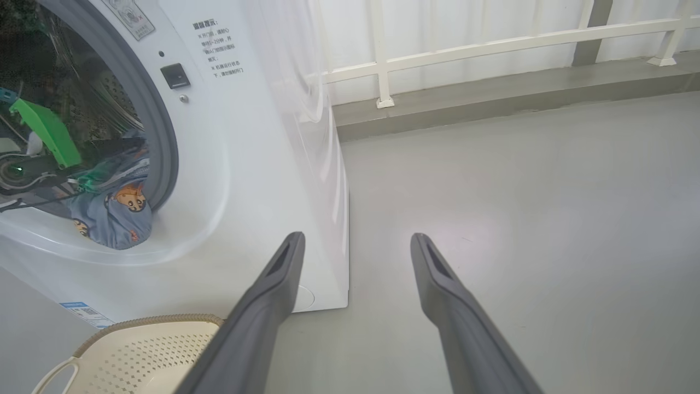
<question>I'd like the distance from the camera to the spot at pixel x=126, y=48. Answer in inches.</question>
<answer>10.1</answer>
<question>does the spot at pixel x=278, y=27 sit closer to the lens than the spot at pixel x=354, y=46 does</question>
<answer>Yep.</answer>
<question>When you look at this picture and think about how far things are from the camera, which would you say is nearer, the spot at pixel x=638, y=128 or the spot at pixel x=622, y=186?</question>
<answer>spot at pixel x=622, y=186</answer>
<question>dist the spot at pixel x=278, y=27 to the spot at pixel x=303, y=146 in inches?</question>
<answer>5.4</answer>
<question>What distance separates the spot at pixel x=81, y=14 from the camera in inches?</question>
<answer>9.2</answer>
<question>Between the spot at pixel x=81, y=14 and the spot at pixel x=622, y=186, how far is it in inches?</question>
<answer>40.8</answer>
